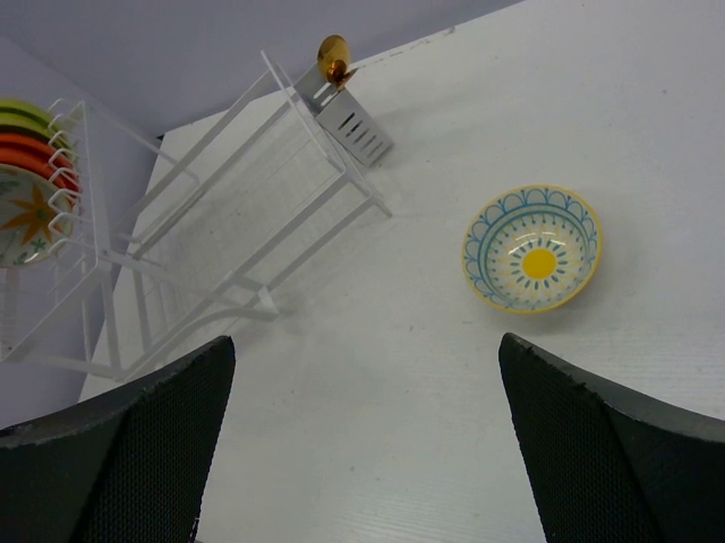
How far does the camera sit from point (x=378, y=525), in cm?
Its depth is about 43.1 cm.
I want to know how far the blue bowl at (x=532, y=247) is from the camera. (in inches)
It's roughly 16.8 in from the lens.
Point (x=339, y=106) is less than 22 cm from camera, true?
no
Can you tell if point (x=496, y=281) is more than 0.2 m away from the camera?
yes
